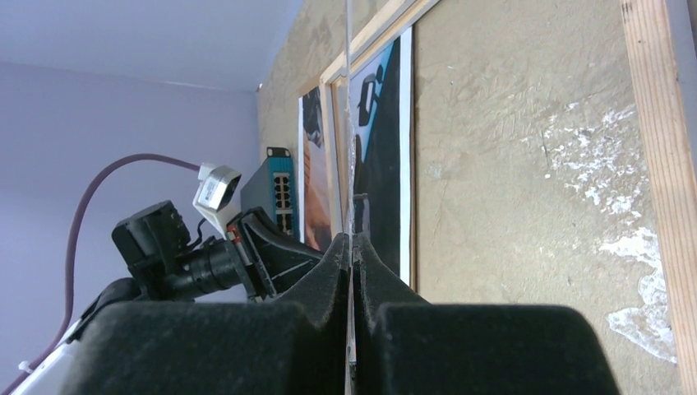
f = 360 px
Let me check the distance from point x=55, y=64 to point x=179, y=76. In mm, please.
Somewhere around 231 mm.
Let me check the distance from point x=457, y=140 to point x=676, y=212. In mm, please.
Somewhere around 144 mm.
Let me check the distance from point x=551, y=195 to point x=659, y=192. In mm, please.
Somewhere around 53 mm.
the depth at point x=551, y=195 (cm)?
Looks like 21 cm.
